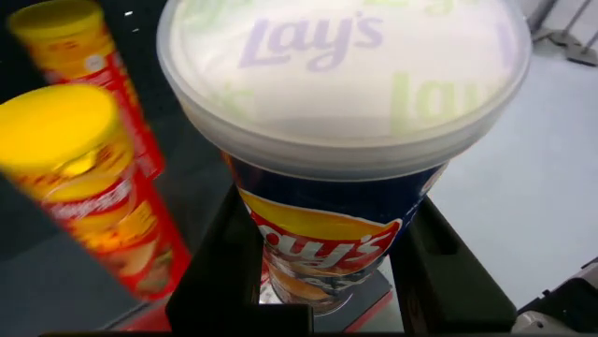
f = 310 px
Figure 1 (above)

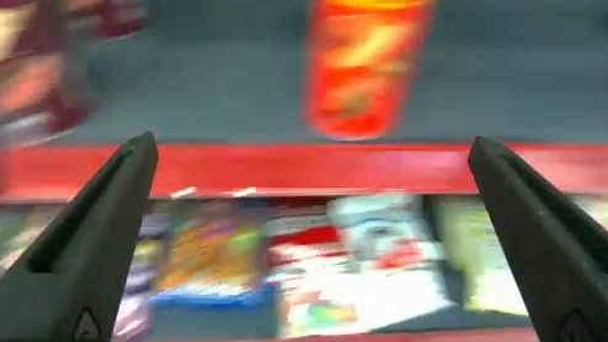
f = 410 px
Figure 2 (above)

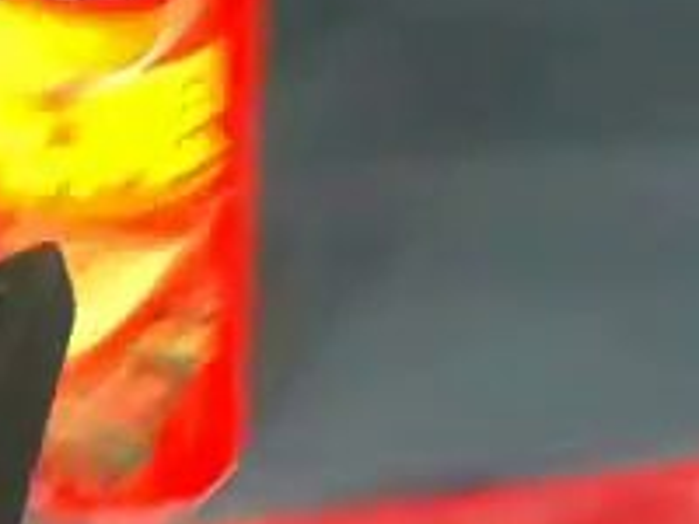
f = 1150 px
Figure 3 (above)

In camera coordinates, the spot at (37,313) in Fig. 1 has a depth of 29.2 centimetres.
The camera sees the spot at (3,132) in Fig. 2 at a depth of 28.3 centimetres.
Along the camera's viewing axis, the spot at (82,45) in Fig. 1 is 27.3 centimetres out.
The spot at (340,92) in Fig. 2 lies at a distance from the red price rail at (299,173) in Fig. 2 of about 6.6 centimetres.
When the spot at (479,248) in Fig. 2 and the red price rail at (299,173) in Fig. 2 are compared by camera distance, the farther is the spot at (479,248) in Fig. 2.
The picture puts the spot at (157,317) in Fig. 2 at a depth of 60.0 centimetres.
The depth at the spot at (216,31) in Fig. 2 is 40.7 centimetres.
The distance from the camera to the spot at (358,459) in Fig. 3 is 30.6 centimetres.
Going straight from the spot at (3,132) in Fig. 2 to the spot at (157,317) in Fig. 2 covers 40.2 centimetres.
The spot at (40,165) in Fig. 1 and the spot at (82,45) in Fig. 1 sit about 16.7 centimetres from each other.
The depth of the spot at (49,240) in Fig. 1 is 34.5 centimetres.
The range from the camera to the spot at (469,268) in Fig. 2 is 69.1 centimetres.
